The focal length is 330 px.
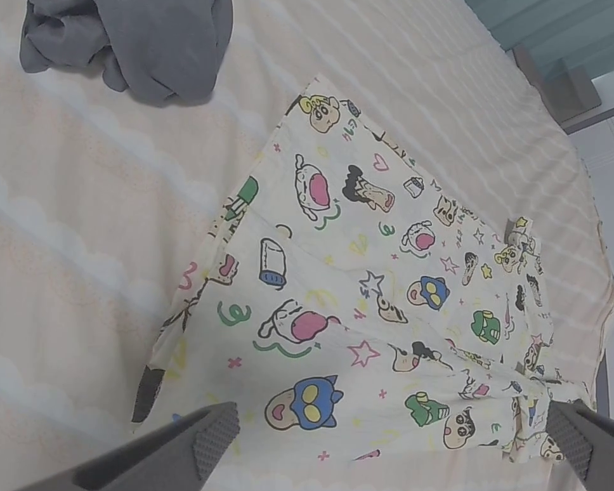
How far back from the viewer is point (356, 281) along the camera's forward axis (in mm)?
266

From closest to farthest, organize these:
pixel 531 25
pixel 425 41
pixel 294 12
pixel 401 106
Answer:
pixel 294 12 < pixel 401 106 < pixel 425 41 < pixel 531 25

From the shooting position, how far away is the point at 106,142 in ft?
0.654

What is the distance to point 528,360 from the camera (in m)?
0.420

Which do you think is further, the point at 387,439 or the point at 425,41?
the point at 425,41

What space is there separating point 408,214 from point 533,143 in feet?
2.113

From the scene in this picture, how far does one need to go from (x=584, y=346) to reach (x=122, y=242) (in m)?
0.807

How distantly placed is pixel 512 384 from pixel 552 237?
430 mm

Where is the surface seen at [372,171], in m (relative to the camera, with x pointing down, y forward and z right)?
(-0.076, 0.326, 0.064)

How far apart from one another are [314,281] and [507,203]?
18.72 inches

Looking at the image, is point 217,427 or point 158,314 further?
point 158,314

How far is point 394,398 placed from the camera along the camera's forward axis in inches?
9.76

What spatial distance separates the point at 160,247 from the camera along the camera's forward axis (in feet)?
0.666

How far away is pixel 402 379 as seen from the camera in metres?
0.256

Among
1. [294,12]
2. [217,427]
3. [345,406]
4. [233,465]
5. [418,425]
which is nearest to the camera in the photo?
[217,427]

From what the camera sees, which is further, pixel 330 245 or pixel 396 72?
pixel 396 72

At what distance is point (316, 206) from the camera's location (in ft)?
0.900

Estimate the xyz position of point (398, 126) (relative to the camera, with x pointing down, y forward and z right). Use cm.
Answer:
(-14.9, 38.4, 10.8)

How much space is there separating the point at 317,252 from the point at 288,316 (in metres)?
0.067

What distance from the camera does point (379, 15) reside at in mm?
454

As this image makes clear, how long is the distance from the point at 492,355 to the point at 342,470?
0.243 metres

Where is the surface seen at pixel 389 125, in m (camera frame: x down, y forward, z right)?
(-0.145, 0.373, 0.094)

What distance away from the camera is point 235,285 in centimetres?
20.1
